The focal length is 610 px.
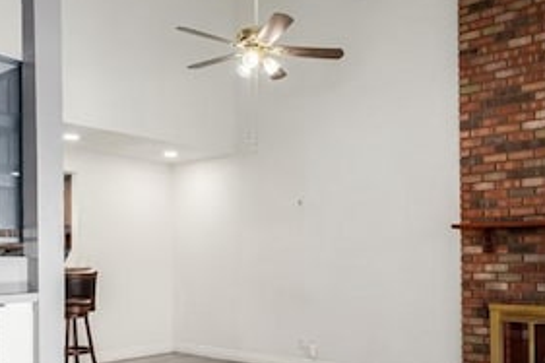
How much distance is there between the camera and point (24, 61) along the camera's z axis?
3439mm

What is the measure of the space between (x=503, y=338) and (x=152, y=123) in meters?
3.92

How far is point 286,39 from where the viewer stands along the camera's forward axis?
6.94 m

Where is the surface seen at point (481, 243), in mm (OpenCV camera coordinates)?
(1831, 552, 5245)

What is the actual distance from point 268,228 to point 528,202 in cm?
289

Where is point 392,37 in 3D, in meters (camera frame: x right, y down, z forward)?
(1.17, -1.36, 6.12)

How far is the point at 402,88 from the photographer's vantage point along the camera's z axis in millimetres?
5988

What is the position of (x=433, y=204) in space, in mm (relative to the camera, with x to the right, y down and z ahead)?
(1505, 232, 5665)

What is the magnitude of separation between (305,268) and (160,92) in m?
2.38

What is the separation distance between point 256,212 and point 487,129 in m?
2.78

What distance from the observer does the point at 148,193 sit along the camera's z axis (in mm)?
7707

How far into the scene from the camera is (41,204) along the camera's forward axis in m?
3.30

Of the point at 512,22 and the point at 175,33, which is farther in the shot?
the point at 175,33

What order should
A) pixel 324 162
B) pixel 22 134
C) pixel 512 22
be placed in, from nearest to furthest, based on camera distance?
pixel 22 134, pixel 512 22, pixel 324 162

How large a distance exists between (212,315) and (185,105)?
8.30 ft

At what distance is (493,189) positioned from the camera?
17.3ft

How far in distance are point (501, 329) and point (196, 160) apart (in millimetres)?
4168

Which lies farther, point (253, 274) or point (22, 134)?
point (253, 274)

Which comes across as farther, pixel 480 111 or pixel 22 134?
pixel 480 111

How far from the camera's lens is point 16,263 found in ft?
10.6

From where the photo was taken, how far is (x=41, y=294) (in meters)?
3.25

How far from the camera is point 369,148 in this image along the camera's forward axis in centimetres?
616

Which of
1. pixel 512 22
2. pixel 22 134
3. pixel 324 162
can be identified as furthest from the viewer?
pixel 324 162
